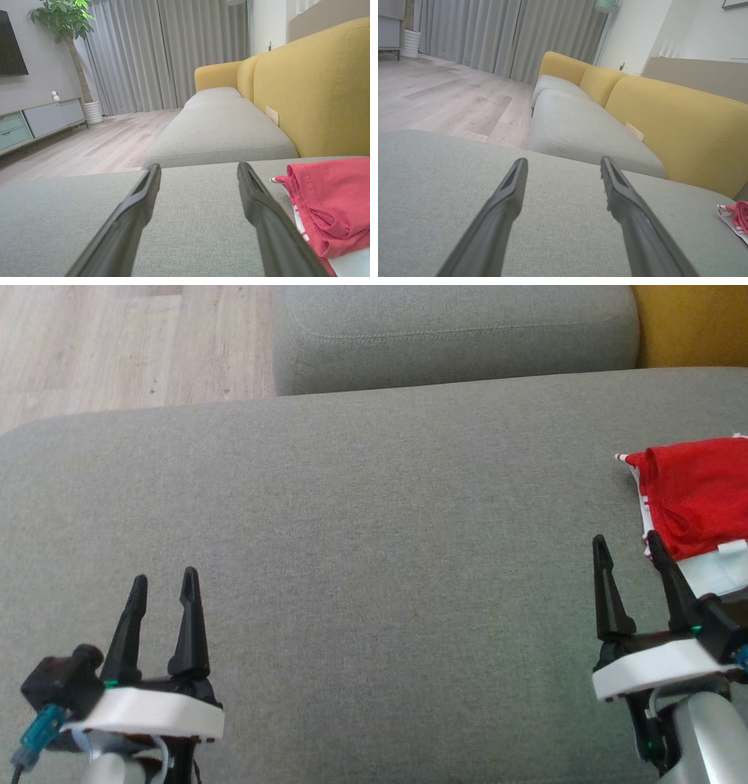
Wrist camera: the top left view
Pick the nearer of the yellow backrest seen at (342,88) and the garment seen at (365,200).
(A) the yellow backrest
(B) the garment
(B) the garment
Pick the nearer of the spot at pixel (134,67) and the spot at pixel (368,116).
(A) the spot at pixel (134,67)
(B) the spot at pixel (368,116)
(B) the spot at pixel (368,116)
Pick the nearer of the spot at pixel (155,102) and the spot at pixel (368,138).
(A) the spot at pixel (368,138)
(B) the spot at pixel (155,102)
(A) the spot at pixel (368,138)
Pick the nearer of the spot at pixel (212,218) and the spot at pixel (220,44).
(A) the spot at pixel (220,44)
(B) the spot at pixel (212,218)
(B) the spot at pixel (212,218)
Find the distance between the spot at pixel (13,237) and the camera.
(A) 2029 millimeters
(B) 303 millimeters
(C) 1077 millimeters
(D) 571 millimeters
(B) 303 millimeters
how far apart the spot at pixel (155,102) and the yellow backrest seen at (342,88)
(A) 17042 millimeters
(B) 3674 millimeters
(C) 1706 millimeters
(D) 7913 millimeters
(B) 3674 millimeters
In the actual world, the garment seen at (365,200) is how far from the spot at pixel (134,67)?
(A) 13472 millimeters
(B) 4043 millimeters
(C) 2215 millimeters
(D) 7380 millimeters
(B) 4043 millimeters
